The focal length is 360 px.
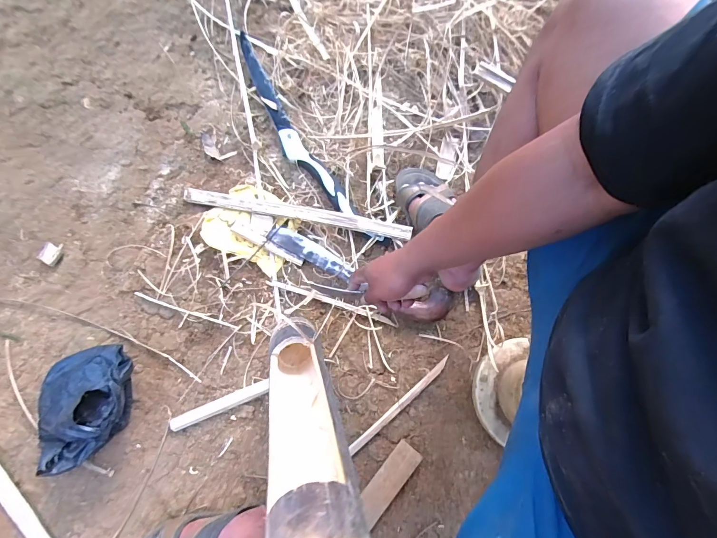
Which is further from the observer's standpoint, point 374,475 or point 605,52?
point 374,475

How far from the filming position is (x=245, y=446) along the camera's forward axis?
2.172 ft

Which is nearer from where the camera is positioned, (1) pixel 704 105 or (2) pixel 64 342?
(1) pixel 704 105

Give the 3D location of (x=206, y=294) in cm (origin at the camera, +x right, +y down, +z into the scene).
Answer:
(-30.5, 5.2, 72.1)

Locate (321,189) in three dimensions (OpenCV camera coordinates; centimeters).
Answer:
(-7.8, -16.6, 75.5)

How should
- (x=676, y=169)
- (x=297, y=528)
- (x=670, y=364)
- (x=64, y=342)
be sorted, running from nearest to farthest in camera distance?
(x=670, y=364)
(x=676, y=169)
(x=297, y=528)
(x=64, y=342)

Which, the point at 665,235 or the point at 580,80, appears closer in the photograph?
the point at 665,235

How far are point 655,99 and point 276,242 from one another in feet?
2.026

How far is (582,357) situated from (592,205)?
139 millimetres

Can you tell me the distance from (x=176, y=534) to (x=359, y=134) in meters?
0.805

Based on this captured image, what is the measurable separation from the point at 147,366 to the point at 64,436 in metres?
0.155

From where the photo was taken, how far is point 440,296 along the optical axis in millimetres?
669

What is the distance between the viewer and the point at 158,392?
0.684 m

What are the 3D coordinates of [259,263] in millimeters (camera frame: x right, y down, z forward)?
(-202, -11, 731)

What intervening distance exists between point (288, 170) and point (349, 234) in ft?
0.669

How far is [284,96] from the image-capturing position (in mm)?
807

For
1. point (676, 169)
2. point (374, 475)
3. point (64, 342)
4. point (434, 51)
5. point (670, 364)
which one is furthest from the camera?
point (434, 51)

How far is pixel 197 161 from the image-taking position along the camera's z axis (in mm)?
806

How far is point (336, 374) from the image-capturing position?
68.7 centimetres

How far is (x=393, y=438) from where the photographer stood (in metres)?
0.655

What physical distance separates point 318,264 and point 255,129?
35.0 cm

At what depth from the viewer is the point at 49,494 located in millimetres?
642

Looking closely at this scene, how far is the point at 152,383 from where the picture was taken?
0.687 metres
